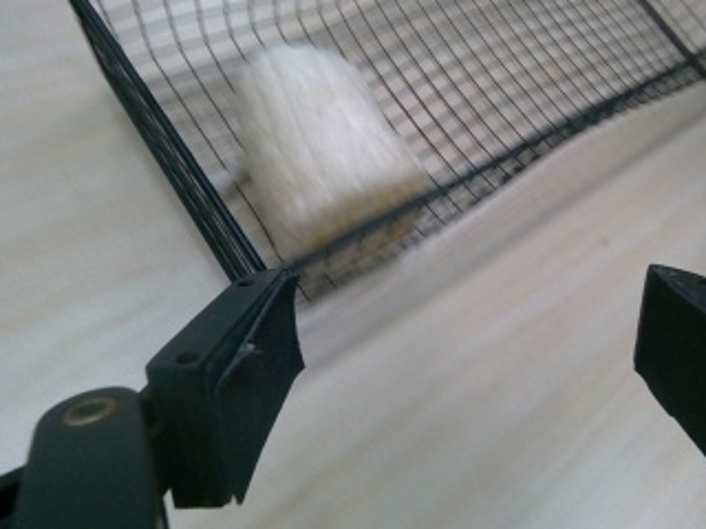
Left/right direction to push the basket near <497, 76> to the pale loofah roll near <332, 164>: left.
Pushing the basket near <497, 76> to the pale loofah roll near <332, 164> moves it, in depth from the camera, closer
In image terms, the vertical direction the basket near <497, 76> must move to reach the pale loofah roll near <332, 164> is down.
